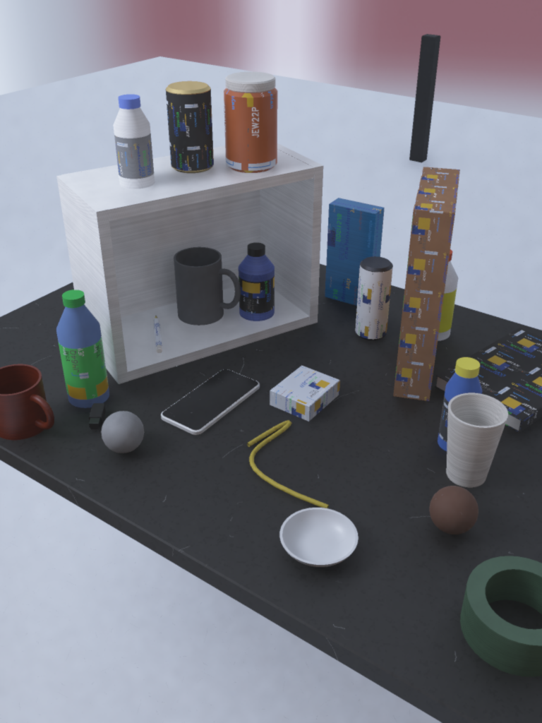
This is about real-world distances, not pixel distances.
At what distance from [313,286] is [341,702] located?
82.8 centimetres

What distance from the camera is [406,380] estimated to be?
113.1 centimetres

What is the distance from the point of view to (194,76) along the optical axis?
6093mm

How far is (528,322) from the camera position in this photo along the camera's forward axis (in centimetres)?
277.3

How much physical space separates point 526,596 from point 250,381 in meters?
0.515

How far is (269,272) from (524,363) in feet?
1.422

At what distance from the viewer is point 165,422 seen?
109.6 centimetres

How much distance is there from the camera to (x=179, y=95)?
3.592ft

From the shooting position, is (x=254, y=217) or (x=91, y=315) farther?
(x=254, y=217)

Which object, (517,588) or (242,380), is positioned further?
(242,380)

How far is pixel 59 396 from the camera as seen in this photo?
1151 mm

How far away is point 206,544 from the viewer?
897mm

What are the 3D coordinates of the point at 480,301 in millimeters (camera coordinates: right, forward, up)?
(801, 2909, 230)

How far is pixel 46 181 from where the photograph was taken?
4.032 metres

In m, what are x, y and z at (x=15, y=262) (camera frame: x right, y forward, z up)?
(-1.068, 3.194, 0.415)

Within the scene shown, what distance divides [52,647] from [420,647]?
3.532ft

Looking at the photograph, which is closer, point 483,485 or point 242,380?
point 483,485

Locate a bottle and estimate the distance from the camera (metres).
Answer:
(133,144), 1.067 metres
